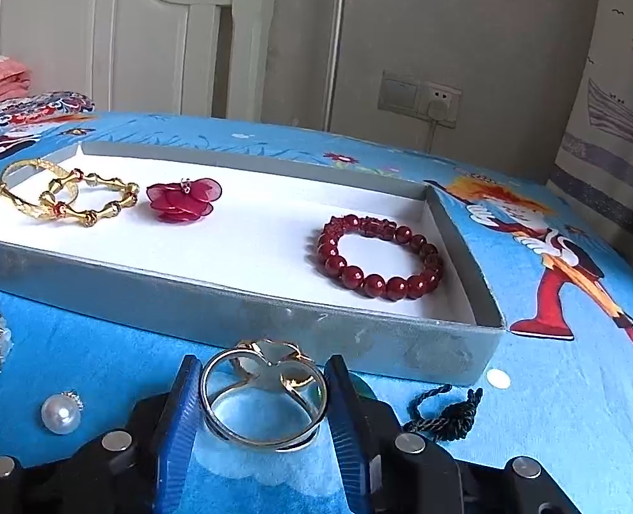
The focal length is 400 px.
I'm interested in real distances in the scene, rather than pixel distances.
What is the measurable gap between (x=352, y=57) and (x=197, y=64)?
14.15 inches

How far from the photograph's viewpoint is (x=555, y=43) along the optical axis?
2.092 ft

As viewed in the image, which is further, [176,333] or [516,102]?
[516,102]

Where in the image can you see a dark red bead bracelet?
(377, 264)

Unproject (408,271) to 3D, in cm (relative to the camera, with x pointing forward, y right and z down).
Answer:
(22.8, 5.4, 0.8)

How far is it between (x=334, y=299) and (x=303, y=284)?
0.72 inches

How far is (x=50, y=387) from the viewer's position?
11.6 centimetres

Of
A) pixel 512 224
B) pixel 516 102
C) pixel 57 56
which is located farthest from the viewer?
pixel 57 56

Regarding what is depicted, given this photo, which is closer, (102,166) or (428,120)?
(102,166)

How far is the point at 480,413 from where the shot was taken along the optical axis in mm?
143

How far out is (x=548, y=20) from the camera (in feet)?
2.04

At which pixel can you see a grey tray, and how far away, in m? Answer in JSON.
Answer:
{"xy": [145, 289], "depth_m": 0.139}

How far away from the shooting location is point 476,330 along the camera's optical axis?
138 mm

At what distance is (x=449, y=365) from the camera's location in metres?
0.15

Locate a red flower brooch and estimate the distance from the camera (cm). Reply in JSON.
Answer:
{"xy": [187, 200], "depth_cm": 22.9}

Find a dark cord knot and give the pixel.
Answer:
(448, 411)

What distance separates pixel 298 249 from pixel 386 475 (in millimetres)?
166

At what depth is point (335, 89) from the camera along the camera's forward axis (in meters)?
0.75

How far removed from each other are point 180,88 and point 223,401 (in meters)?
0.91

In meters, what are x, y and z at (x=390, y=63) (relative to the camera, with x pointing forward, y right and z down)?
(0.766, 0.169, -0.412)

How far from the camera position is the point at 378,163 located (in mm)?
442
